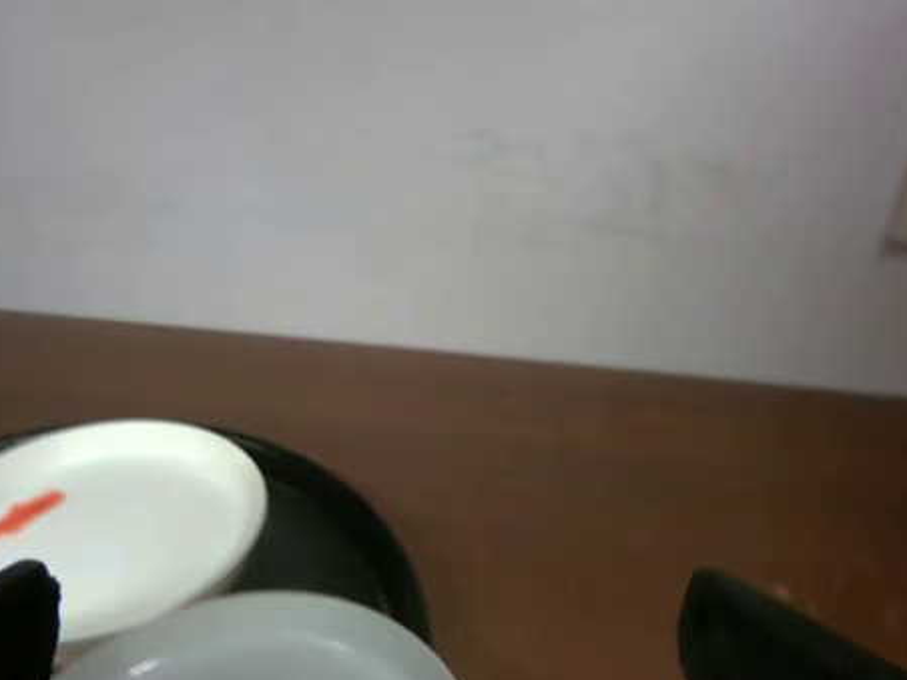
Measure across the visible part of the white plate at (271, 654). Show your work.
Physical size ≈ 15.2 cm
Edge pixels: (83, 656), (436, 656)
Apparent size = 436 − 83 = 353 px
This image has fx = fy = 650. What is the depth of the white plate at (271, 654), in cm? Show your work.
Distance from the camera = focal length × physical size / apparent size = 650 × 15.2 / 353 = 28.0 cm
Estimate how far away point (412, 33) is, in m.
0.535
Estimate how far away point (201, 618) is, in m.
0.299
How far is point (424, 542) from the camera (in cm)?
38.9
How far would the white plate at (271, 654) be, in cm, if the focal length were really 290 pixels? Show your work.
Distance from the camera = focal length × physical size / apparent size = 290 × 15.2 / 353 = 12.5 cm
